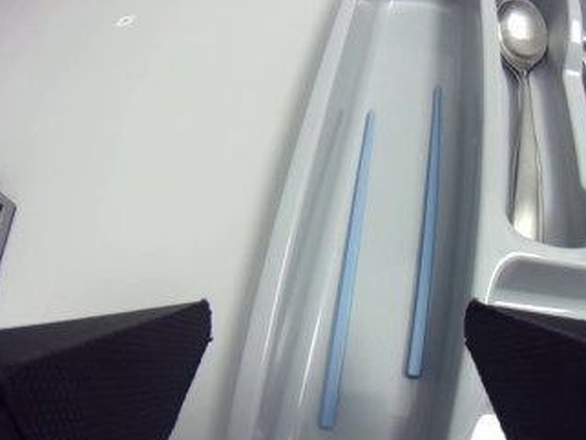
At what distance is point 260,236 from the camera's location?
0.221 meters

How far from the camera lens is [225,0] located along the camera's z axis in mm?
330

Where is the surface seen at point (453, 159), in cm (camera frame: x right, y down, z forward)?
(9.0, -3.4, 21.9)

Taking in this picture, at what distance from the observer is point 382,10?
285 mm

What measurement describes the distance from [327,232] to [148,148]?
0.447 feet

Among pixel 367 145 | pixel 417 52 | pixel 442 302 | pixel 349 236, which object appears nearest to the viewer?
pixel 442 302

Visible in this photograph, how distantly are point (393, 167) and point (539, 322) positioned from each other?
162mm

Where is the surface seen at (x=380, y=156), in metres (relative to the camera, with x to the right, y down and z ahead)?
(0.050, -0.037, 0.231)

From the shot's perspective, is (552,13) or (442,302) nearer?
(442,302)

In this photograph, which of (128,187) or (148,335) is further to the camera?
(128,187)

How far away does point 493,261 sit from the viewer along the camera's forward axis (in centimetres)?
14.9

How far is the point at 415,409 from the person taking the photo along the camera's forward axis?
0.549 feet

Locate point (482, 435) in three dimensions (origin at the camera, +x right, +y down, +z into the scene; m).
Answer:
(0.082, 0.098, 0.154)

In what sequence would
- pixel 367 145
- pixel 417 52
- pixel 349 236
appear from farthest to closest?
pixel 417 52
pixel 367 145
pixel 349 236

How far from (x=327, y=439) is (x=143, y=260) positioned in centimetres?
13.7

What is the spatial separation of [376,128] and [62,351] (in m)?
0.217

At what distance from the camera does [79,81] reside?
31.4cm

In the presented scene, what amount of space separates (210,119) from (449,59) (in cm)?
16.9

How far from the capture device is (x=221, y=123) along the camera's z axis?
0.262 meters

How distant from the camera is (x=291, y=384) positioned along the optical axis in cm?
17.8

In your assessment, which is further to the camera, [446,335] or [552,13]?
[552,13]

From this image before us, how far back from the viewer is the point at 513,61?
0.238 meters

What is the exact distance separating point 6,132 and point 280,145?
264 mm
